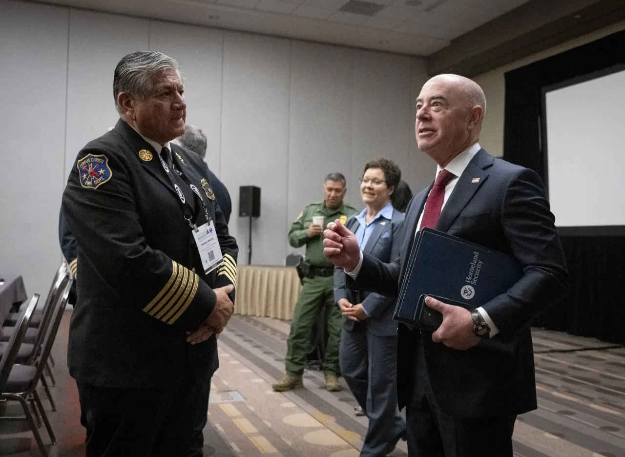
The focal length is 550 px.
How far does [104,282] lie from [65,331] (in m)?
5.23

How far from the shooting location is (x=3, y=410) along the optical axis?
10.8ft

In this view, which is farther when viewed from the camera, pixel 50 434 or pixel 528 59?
pixel 528 59

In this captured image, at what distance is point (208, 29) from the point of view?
340 inches

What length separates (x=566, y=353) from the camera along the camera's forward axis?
560 cm

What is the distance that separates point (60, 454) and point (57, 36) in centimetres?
689

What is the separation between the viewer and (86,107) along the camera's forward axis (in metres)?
8.05

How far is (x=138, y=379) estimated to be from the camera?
4.62ft

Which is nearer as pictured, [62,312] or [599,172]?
[62,312]

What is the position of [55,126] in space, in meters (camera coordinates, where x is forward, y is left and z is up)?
(7.91, 3.69, 1.46)

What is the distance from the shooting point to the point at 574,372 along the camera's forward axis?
4.72 m

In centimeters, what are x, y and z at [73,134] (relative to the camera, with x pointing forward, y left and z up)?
(799, 347, 136)

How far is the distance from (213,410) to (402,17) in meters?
6.55

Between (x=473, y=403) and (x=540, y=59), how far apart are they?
7.86m

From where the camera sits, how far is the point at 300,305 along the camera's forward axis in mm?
4125

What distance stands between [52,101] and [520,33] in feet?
21.8

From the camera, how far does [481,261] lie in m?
1.35

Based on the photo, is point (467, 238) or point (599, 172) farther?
point (599, 172)

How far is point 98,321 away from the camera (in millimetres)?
1412

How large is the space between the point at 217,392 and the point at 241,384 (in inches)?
10.7

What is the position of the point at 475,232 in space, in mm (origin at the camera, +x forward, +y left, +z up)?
(1422, -421, -9)

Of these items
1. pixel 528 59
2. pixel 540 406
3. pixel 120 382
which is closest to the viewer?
pixel 120 382

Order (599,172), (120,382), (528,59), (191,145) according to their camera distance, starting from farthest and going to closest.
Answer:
(528,59)
(599,172)
(191,145)
(120,382)
